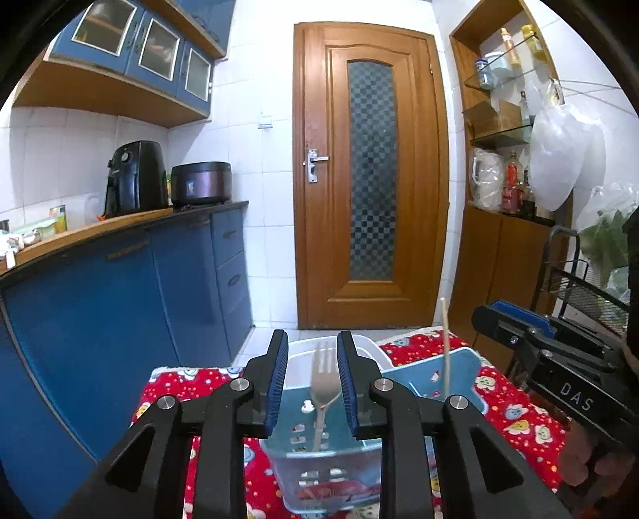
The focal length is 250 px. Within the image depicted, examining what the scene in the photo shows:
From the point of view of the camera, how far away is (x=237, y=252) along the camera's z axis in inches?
49.82

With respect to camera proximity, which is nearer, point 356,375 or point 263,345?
point 356,375

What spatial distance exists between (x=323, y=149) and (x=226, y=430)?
1307 mm

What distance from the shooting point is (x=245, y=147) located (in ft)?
3.924

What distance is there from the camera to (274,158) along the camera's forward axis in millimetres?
1213

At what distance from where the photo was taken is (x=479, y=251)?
0.967 meters

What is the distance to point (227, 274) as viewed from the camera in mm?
1123

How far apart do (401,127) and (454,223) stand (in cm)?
62.2

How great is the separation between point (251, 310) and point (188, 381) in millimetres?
1192

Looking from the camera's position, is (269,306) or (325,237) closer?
(325,237)

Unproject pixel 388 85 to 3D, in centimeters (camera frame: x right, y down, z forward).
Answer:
(40.7, -104.2, 102.5)

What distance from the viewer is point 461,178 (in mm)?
1115

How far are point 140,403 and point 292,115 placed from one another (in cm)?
134.5

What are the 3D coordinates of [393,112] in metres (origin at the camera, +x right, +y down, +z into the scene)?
(0.430, -0.874, 1.082)

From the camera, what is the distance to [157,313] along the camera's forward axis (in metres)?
0.602

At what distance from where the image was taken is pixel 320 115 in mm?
1104

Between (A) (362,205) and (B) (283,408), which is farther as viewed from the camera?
(A) (362,205)

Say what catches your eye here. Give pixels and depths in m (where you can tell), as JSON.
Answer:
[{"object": "red patterned cloth", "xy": [519, 415]}, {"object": "cooker", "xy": [201, 184], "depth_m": 0.978}, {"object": "wooden door", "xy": [371, 175], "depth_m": 1.210}, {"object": "air fryer", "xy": [133, 177], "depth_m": 0.638}, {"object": "white plastic basket", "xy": [297, 363]}, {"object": "chopstick", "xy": [445, 351], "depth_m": 0.190}]
